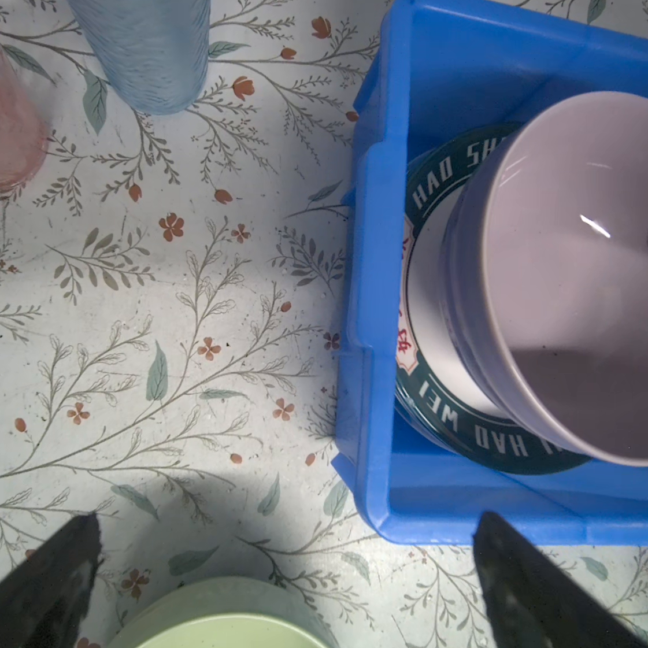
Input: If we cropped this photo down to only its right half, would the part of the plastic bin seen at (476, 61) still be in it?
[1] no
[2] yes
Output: 2
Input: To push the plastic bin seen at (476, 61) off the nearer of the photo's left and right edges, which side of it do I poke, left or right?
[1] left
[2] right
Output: 1
